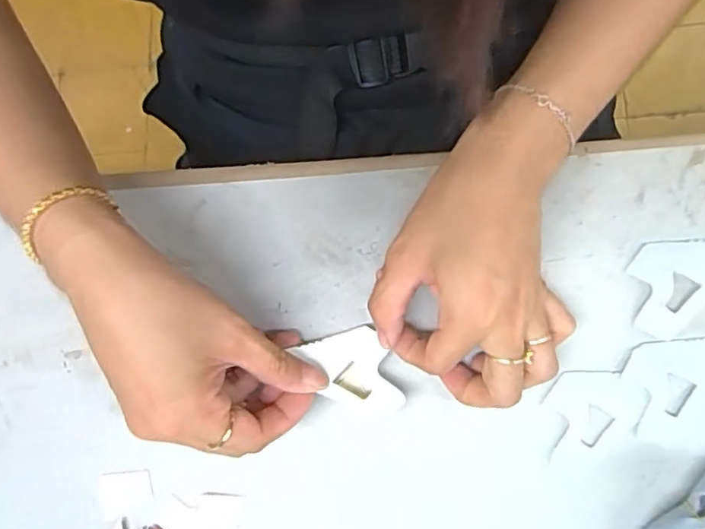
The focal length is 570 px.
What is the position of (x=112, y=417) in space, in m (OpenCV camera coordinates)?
(-0.135, 0.088, 0.336)

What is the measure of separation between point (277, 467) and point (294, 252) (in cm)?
12.3

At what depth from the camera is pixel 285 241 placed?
348 mm

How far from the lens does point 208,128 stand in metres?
0.40

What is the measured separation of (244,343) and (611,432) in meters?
0.19

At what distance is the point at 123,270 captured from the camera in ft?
0.86

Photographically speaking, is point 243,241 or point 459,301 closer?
point 459,301

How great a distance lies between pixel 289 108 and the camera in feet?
1.16

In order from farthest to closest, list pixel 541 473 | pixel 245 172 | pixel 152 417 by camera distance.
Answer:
pixel 245 172
pixel 541 473
pixel 152 417

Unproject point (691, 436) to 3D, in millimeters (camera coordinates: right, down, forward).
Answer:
(178, 90, 279)

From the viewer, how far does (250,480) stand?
0.31m

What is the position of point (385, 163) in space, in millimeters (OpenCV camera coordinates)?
(21, -60, 350)

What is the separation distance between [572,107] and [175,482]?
28.2cm

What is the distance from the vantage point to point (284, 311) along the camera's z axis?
33.7 centimetres

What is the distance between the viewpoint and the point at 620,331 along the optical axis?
0.986 ft

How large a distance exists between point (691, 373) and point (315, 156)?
250 millimetres

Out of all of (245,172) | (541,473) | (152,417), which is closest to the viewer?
(152,417)

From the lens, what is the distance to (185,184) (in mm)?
365

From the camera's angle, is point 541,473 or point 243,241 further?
point 243,241

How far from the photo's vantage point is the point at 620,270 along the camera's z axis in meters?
0.31

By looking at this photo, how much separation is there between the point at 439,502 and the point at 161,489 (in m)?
0.15

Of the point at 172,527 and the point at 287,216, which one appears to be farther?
the point at 287,216

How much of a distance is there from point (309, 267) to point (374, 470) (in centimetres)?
12.1
